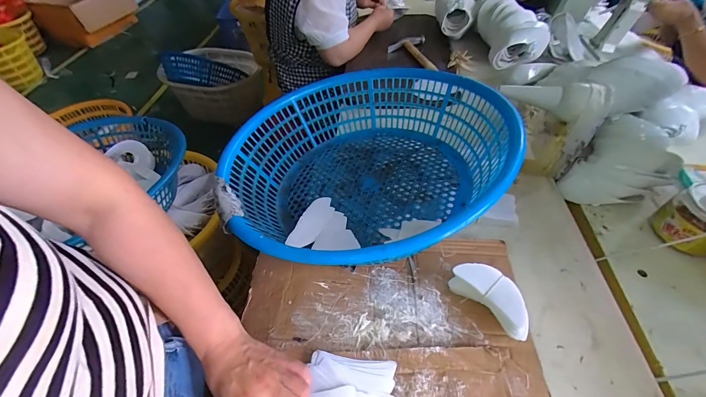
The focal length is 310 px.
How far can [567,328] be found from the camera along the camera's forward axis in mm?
486

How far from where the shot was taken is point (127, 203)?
31.6 cm

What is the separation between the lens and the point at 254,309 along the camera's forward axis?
49.6 centimetres

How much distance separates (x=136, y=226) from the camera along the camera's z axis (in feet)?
1.054

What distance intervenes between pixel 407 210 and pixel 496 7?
2.459ft

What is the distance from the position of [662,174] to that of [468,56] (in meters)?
0.578

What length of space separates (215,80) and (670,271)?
201.5 centimetres

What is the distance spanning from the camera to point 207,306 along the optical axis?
0.357 meters

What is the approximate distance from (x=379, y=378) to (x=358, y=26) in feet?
3.392

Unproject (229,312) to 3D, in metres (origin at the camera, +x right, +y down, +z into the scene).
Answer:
(-0.150, 0.139, 0.380)

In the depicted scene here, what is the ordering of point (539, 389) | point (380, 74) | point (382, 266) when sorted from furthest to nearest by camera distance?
1. point (380, 74)
2. point (382, 266)
3. point (539, 389)

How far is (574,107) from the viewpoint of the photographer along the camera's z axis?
58.2 cm

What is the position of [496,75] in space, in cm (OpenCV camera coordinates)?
(41.4, -35.6, 89.9)

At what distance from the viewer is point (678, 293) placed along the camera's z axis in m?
0.531

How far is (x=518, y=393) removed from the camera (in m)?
0.408

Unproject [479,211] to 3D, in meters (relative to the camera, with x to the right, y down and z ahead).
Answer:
(0.161, 0.017, 0.396)

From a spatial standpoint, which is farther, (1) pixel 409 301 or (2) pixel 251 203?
(2) pixel 251 203

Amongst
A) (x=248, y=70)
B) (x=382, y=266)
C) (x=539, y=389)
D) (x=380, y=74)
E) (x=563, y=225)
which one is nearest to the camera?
(x=539, y=389)

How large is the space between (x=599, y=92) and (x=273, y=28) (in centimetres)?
94.6

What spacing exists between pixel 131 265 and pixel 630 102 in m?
0.891

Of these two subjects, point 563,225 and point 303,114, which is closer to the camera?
point 563,225

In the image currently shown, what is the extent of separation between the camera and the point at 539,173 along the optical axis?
2.219ft

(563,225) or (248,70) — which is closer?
(563,225)
